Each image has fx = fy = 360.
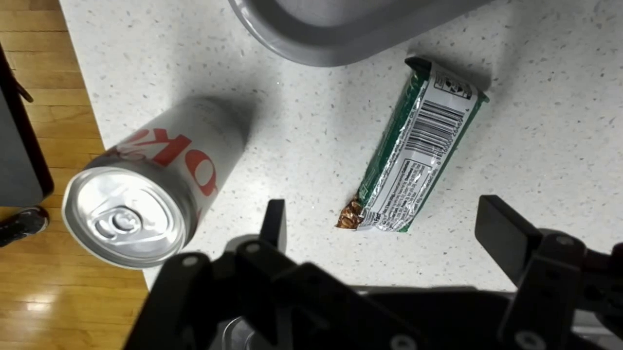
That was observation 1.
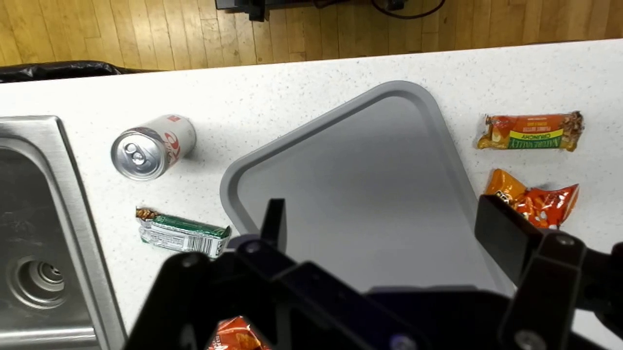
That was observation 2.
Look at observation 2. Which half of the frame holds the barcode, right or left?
left

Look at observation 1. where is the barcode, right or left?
right

